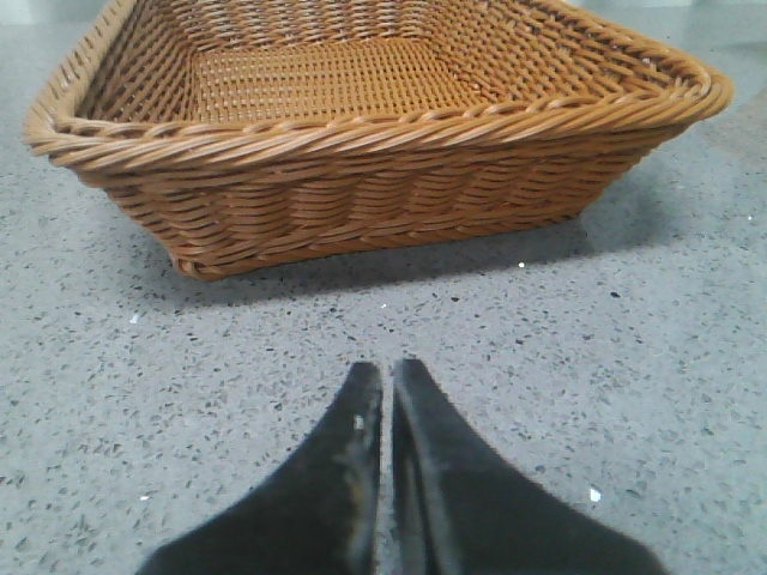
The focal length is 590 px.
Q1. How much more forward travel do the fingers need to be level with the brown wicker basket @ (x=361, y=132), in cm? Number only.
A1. 8.0

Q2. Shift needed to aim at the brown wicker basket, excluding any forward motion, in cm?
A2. left 0.5, up 4.7

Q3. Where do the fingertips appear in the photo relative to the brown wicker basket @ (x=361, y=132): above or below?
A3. below

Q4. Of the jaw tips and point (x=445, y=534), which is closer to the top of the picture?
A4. the jaw tips

